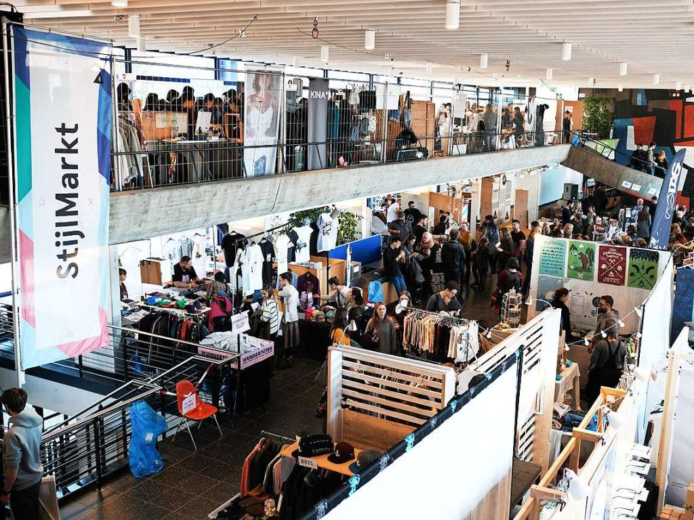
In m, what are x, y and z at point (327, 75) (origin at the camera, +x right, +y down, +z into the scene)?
(-0.59, -5.61, 22.09)

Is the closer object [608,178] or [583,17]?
[583,17]

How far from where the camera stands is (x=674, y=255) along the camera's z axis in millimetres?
13562

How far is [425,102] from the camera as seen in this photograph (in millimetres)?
13875

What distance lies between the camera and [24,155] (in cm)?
540

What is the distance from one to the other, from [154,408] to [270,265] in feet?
11.9

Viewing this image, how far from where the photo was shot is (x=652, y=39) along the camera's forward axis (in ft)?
35.0

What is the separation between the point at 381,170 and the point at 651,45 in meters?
4.66

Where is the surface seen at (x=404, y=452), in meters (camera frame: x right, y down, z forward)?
(0.24, 0.82, 3.08)

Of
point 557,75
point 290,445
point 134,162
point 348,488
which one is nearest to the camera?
point 348,488

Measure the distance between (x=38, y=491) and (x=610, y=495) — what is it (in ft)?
14.8

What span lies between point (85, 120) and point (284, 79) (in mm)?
3901

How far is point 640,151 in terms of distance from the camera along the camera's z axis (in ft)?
79.1

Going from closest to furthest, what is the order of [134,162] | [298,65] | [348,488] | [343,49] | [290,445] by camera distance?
[348,488]
[290,445]
[134,162]
[343,49]
[298,65]

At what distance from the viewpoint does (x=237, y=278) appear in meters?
11.9

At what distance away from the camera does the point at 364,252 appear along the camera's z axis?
50.4ft

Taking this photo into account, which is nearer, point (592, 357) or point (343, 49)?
point (592, 357)

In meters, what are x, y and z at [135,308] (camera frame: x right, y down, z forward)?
(-3.20, 0.73, 10.99)

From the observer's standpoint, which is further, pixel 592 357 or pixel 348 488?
pixel 592 357

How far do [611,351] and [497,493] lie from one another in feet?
17.5

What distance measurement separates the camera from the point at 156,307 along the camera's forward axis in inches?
429

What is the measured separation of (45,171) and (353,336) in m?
5.30

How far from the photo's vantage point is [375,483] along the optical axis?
9.38 feet
